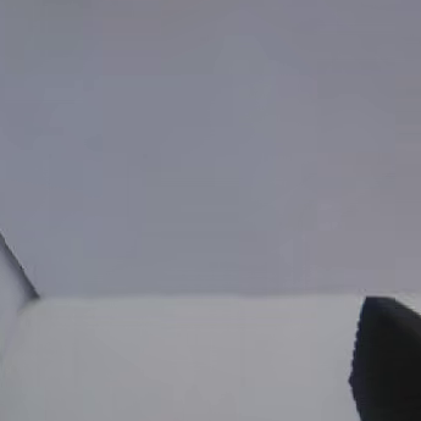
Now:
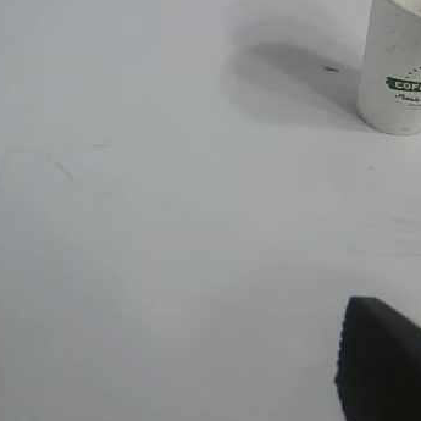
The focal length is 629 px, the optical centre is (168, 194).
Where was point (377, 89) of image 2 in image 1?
out of view
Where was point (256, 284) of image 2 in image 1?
out of view
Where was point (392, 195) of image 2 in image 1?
out of view
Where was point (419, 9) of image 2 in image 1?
out of view
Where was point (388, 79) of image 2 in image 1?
out of view
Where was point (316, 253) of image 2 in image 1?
out of view
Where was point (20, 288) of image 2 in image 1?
out of view
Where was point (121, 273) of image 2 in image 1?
out of view
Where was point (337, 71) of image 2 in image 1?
out of view
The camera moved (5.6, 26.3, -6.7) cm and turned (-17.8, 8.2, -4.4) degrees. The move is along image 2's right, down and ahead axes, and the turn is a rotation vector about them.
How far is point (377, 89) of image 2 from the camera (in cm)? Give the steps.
Same point in image 1: out of view, so can't triangulate
Depth ≈ 43.1 cm
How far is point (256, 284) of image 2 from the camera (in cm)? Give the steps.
Same point in image 1: out of view, so can't triangulate
Depth ≈ 38.5 cm
